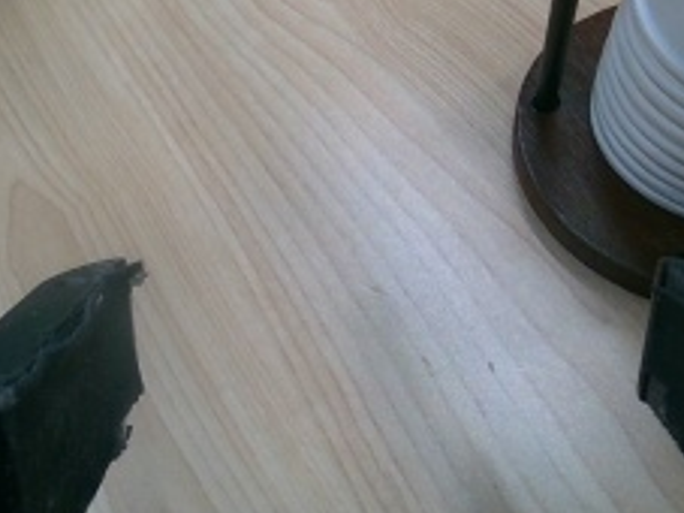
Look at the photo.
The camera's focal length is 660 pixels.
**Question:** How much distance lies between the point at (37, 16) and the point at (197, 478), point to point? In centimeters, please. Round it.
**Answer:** That's roughly 20 centimeters.

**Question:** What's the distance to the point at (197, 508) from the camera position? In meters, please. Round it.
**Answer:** The depth is 0.17 meters.

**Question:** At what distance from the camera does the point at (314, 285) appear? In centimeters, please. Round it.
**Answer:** Roughly 19 centimeters.

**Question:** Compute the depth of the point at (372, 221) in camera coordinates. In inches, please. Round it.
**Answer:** Its depth is about 8 inches.

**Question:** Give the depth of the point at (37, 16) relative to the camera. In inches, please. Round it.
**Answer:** Somewhere near 10 inches.

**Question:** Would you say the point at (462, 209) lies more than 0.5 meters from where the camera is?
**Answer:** nope

